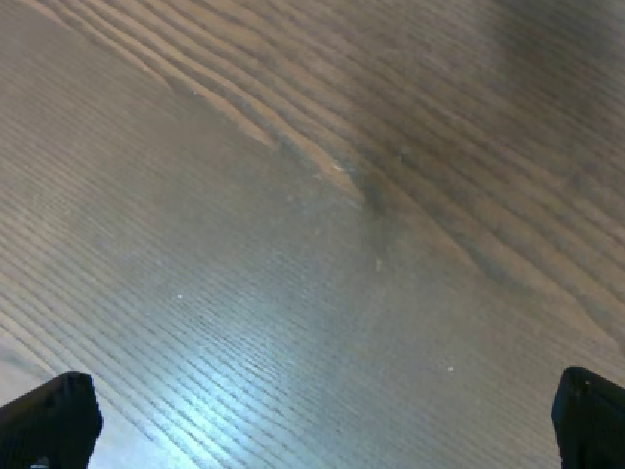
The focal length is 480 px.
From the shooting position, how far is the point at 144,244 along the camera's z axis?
286 millimetres

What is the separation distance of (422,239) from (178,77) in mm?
174

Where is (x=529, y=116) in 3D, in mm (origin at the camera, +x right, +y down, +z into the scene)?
(124, -67, 273)

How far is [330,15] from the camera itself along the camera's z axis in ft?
0.935

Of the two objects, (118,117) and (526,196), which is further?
(118,117)

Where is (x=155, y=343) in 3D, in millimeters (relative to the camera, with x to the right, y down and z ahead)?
(-92, 64, 282)

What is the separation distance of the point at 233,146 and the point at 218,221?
0.046 meters

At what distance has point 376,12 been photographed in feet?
0.928

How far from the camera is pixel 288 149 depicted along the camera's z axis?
0.926 feet

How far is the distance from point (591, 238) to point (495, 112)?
3.49 inches

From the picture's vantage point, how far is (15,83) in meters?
0.298

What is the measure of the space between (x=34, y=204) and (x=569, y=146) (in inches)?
12.49

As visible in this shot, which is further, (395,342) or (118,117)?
(118,117)

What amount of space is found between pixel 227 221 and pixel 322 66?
0.354ft

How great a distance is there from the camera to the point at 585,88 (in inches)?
10.67

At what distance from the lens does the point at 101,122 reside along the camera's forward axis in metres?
0.292

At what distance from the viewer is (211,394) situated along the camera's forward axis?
27.8 cm

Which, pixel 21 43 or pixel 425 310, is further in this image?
pixel 21 43

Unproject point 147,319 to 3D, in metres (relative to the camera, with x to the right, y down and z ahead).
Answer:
(-0.097, 0.050, 0.283)

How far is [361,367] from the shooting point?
0.272 m

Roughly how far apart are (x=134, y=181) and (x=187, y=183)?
0.108 ft
